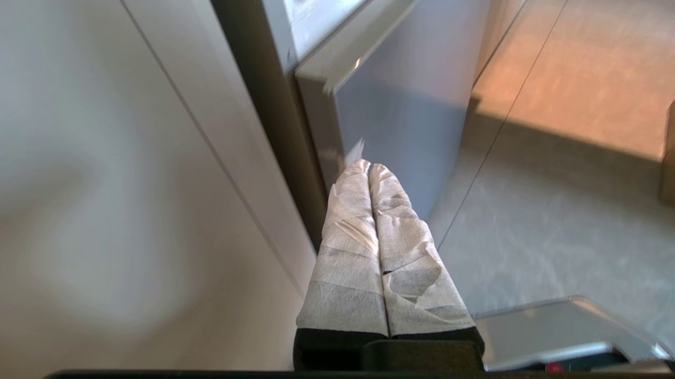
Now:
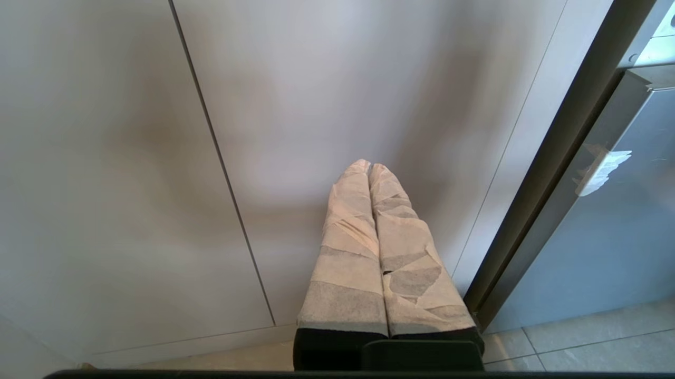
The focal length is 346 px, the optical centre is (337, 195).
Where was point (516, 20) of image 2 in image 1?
out of view
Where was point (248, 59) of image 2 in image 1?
out of view
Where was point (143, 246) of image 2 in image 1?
out of view
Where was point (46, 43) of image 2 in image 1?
out of view
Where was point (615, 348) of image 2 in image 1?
[552, 246]
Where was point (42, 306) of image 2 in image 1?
out of view
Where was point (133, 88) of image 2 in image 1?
out of view
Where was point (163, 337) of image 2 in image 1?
out of view
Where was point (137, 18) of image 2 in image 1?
out of view
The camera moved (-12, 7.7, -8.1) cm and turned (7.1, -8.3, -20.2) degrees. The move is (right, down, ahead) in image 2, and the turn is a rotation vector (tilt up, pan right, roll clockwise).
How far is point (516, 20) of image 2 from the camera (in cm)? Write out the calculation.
Same point in image 1: out of view, so can't triangulate
Estimated depth ≈ 42.2 cm
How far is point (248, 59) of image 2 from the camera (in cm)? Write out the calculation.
Same point in image 1: out of view, so can't triangulate
Estimated depth ≈ 38.7 cm
